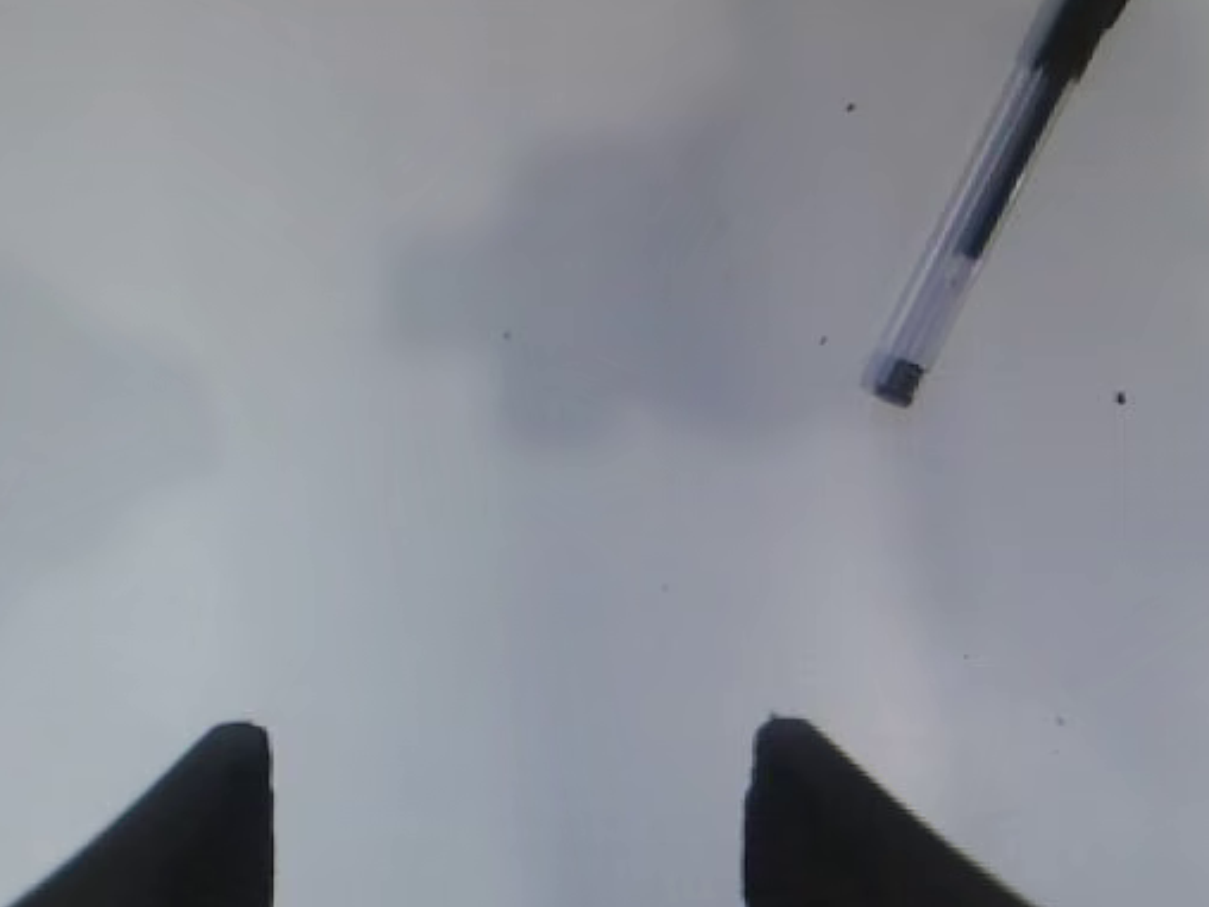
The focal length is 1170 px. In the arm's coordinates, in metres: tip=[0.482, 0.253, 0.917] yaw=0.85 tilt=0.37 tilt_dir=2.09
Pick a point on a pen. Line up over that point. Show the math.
Pen: at (1024, 129)
Spot straight below the gripper: (423, 626)
Offset right in the picture ~ 0.137 m
Offset up in the picture ~ 0.112 m
Picture right, in the arm's axes = (cos(yaw), sin(yaw)) = (cos(0.85), sin(0.85)) = (0.660, 0.751)
Picture up, in the arm's axes = (-sin(yaw), cos(yaw)) = (-0.751, 0.660)
Move = offset right * picture right + offset up * picture up = 0.137 * (0.660, 0.751) + 0.112 * (-0.751, 0.660) = (0.006, 0.177) m
Target = tip + move = (0.482, 0.253) + (0.006, 0.177) = (0.488, 0.430) m
Length of the move = sqrt(0.006**2 + 0.177**2) = 0.177 m
Lined up before moving (within 0.02 m)? 0.177 >= 0.02, so no
